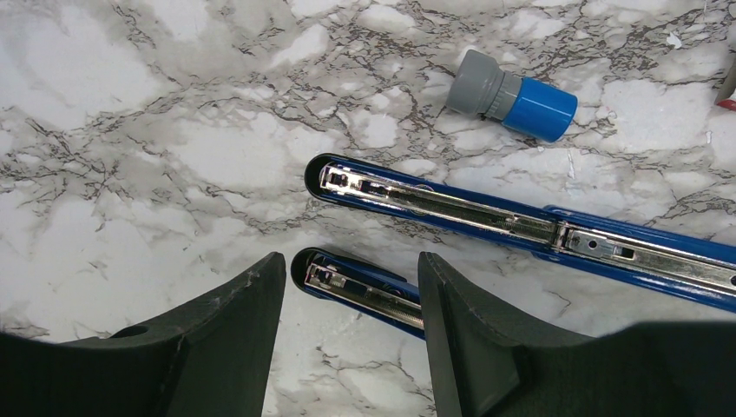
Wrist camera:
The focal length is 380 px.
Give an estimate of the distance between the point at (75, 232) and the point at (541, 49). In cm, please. approximately 33.3 cm
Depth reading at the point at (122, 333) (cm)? approximately 7.9 cm
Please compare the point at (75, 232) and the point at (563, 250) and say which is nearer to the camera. the point at (563, 250)
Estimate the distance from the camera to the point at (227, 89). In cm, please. approximately 24.5 cm
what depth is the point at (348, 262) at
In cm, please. approximately 22.0 cm
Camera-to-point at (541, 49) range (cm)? approximately 21.8 cm
